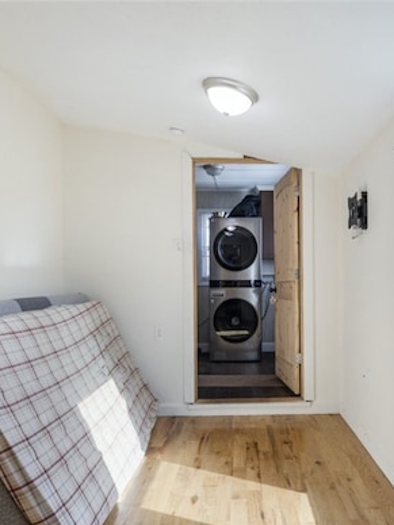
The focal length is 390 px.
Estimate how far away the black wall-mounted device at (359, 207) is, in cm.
243.8
